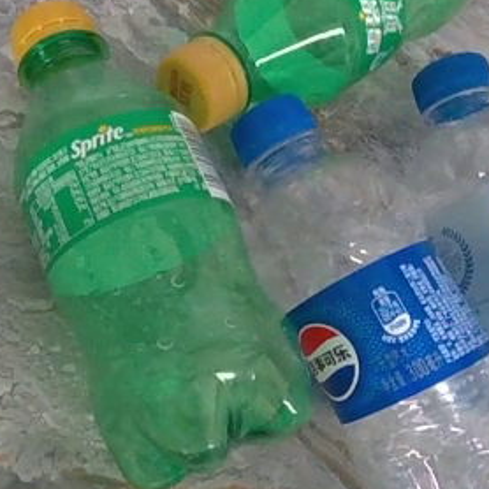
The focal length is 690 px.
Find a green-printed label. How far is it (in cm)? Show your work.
Location: (129, 160)
Opposite edges: (25, 214), (203, 144)
Span in the image = √((203 − 25)² + (214 − 144)²) = 191 px
Physical span ≈ 5.7 cm
Distance from the camera = focal length × physical span / span in the image = 690 × 5.7 / 191 = 20.6 cm
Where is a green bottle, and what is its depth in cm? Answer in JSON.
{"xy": [196, 364], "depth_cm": 17.5}
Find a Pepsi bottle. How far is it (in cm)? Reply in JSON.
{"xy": [445, 435], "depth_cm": 20.6}
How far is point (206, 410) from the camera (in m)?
0.173
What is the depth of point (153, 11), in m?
0.288
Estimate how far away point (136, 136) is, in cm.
19.6
